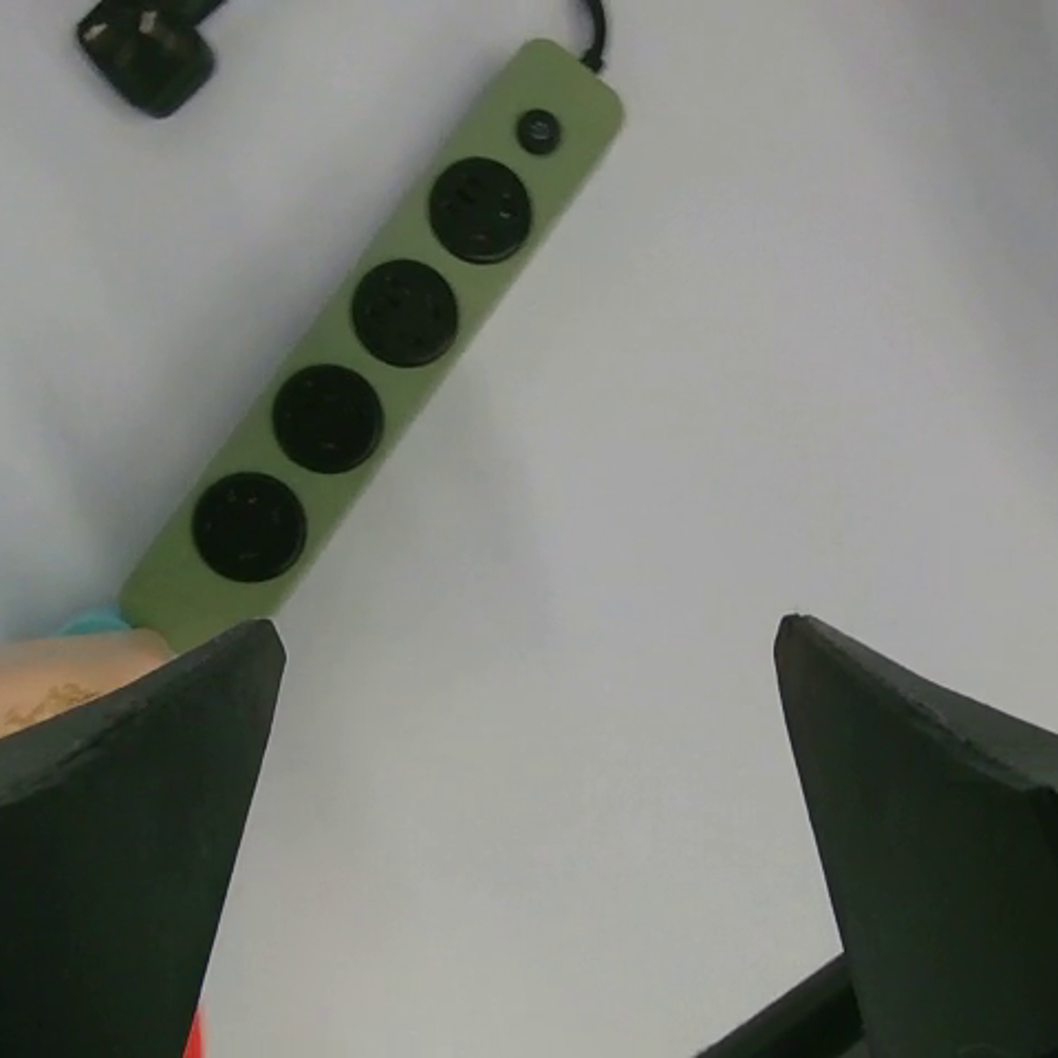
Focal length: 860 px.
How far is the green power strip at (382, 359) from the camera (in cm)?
28.9
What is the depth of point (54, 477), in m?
0.302
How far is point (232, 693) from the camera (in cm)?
12.6
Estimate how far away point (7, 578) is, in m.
0.300
